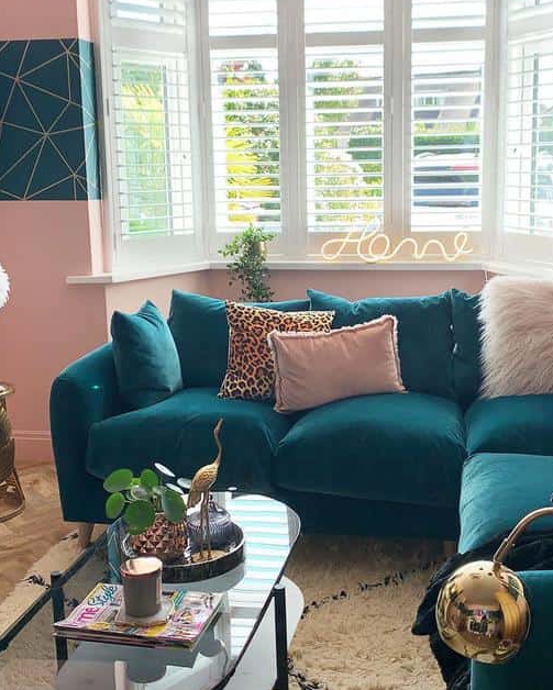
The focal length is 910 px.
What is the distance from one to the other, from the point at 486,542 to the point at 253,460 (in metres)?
1.11

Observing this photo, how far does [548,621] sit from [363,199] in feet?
10.9

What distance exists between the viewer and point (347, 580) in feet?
10.3

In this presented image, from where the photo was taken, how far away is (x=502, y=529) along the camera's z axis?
7.62 ft

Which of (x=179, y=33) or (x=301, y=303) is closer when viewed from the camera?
(x=301, y=303)

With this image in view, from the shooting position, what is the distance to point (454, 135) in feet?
14.9

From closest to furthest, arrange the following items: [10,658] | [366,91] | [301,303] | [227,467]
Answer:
[10,658] → [227,467] → [301,303] → [366,91]

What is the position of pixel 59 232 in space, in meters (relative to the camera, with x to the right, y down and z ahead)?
(-1.05, -0.55, 4.41)

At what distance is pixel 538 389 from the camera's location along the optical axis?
3406 millimetres

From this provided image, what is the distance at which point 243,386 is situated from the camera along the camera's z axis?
11.7 feet

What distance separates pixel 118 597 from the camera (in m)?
2.10

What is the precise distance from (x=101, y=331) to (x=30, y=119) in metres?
1.07

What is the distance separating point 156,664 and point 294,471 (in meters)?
1.33

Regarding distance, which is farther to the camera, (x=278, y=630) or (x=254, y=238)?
(x=254, y=238)

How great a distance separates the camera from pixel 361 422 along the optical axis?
3.18 m

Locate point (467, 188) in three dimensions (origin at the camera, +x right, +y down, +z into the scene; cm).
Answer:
(97, -80, 456)

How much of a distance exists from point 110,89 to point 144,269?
2.96ft

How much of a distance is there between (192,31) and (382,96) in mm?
1046

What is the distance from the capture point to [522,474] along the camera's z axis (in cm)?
268

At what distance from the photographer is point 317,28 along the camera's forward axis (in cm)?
458

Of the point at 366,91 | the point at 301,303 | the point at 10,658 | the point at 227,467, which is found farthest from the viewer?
the point at 366,91

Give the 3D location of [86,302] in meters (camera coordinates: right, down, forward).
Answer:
(-0.92, -0.21, 4.44)

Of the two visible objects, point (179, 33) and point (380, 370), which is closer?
point (380, 370)
